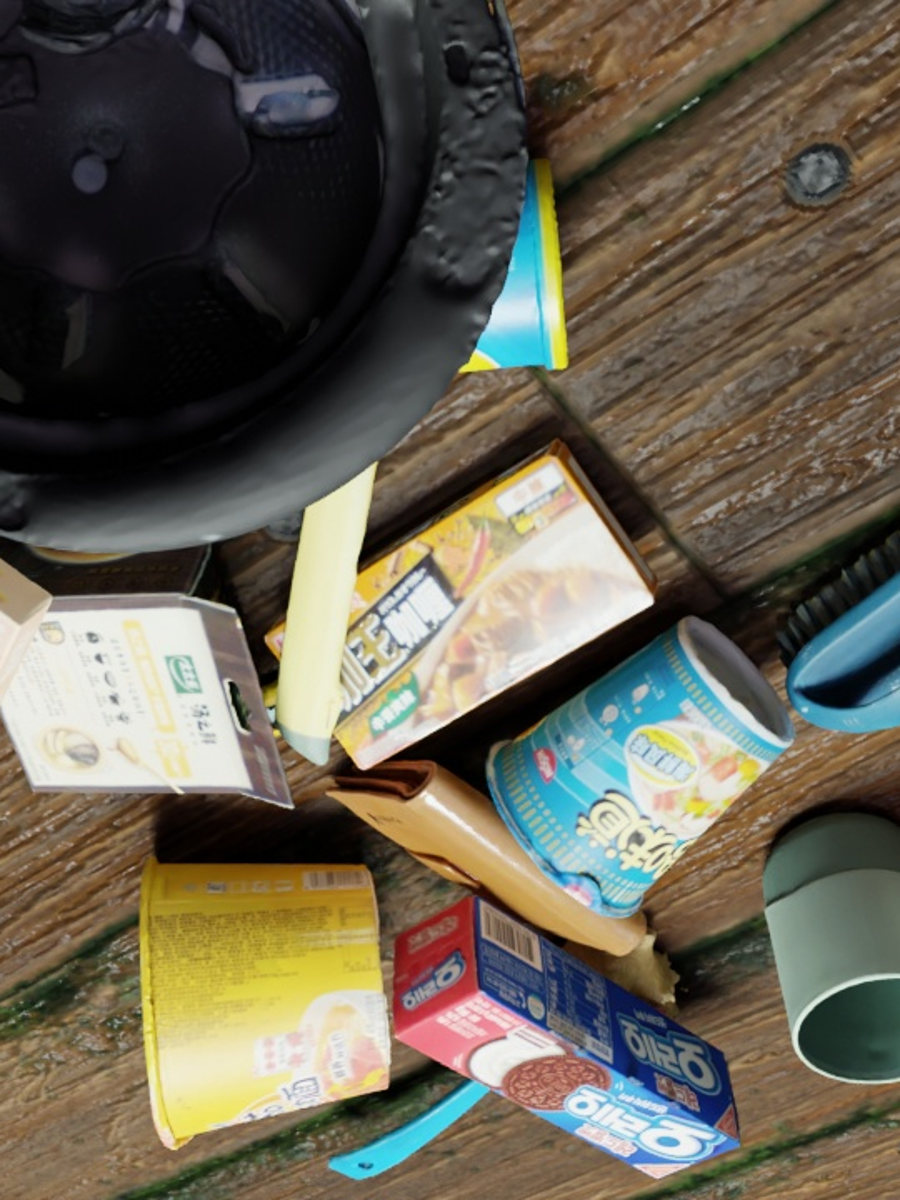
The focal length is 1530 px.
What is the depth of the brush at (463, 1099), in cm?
84.5
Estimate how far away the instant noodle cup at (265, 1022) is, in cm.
74.3
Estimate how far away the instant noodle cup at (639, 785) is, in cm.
67.0
